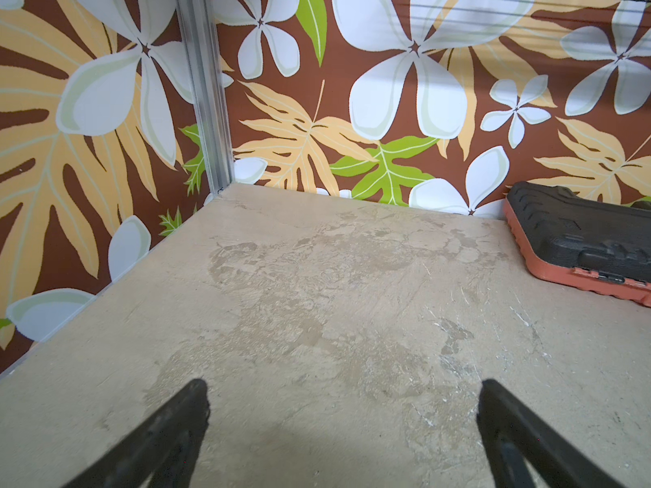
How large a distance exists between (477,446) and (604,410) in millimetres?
119

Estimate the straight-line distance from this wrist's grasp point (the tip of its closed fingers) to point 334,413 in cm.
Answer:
12.8

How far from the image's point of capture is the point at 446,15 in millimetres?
360

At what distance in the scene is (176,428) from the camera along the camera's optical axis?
3.18 inches

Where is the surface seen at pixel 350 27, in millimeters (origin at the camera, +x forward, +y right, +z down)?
(390, 37, -293)

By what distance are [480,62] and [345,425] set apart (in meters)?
0.46

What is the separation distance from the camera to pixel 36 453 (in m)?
0.18

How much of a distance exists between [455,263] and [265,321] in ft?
0.80

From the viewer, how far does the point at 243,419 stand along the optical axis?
20.0 centimetres

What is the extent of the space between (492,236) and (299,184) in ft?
1.14

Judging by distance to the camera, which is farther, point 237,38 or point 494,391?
point 237,38

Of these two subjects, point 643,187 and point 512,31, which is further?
point 643,187

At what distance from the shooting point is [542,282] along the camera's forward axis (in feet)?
1.06

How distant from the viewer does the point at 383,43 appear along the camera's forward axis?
392mm

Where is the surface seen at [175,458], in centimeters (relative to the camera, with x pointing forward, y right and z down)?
(8.4, -4.3, 5.9)

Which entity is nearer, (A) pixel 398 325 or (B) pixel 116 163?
(A) pixel 398 325

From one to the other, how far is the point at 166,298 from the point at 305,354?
154mm

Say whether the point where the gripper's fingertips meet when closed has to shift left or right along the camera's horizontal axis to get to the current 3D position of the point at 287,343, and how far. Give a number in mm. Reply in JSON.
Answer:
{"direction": "left", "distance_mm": 38}

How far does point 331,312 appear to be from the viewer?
27.8 cm

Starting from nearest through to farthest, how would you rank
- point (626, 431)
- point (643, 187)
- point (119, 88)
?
1. point (626, 431)
2. point (119, 88)
3. point (643, 187)

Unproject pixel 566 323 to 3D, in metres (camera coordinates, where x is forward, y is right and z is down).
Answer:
(0.274, 0.256, 0.079)

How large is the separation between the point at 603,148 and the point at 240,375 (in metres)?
0.58

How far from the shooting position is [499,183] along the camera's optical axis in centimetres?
45.7

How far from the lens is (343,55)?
41.0cm

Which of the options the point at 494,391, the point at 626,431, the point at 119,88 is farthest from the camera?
the point at 119,88

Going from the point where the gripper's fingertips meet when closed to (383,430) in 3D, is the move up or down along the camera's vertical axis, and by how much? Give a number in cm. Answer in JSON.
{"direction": "down", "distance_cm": 7.5}

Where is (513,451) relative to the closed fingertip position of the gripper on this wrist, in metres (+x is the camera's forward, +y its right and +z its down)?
(-0.019, 0.048, 0.006)
